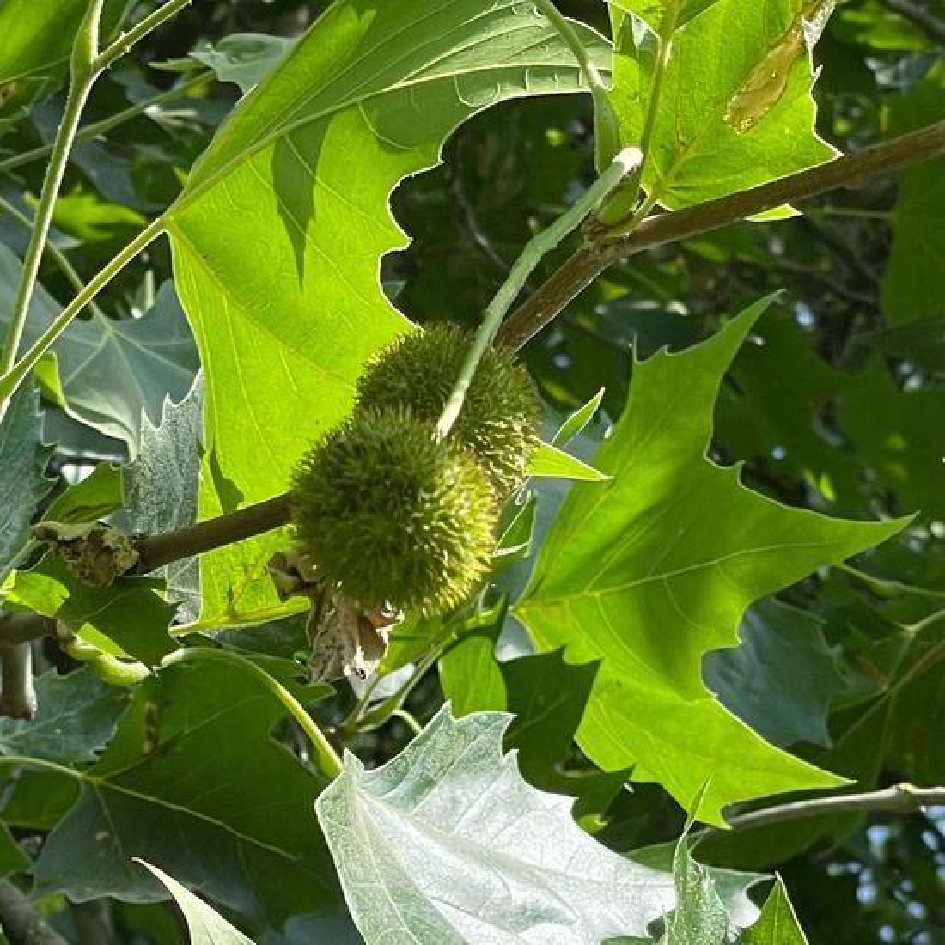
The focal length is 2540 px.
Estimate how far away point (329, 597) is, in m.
0.331
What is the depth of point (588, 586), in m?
0.481
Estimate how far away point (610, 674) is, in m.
0.478
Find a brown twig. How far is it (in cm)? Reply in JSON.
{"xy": [210, 533], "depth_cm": 32.7}
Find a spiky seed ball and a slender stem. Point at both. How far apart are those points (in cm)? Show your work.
Spiky seed ball: at (394, 512), depth ≈ 32.2 cm
Slender stem: at (523, 275), depth ≈ 32.0 cm
Difference in the image plane ≈ 3.4 cm
Depth difference = 32.2 - 32.0 = 0.2 cm
Straight-line distance = sqrt(difference in the image plane^2 + depth difference^2) = sqrt(3.4^2 + 0.2^2) = 3.4 cm
